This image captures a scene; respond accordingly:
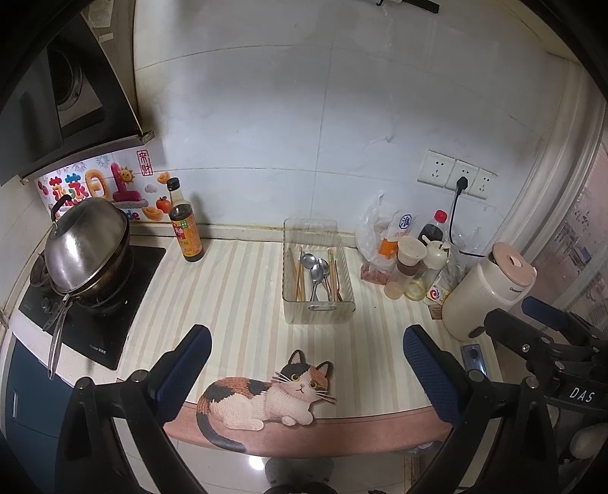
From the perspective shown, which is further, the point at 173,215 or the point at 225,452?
the point at 173,215

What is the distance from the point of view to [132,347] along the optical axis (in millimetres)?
408

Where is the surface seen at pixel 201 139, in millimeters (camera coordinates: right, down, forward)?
(-243, -278, 460)

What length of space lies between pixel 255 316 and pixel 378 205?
0.41 m

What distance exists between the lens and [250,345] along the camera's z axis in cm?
46.5

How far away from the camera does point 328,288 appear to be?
58.2 cm

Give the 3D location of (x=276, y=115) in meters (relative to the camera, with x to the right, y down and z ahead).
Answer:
(-0.061, -0.303, 0.429)

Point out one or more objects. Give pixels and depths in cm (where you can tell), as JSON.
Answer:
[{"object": "lidded wok", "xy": [86, 251]}, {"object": "soy sauce bottle", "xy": [186, 224], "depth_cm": 51.5}, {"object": "clear plastic bin", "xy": [318, 309]}]

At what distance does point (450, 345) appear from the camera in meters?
0.49

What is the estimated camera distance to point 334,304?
447mm

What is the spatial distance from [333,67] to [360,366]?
61.9cm

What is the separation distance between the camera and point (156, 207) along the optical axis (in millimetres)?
602

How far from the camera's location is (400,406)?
0.39 m

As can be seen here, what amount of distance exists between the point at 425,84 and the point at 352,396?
0.67 m

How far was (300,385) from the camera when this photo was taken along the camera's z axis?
41.6 cm

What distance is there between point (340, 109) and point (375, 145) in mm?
117
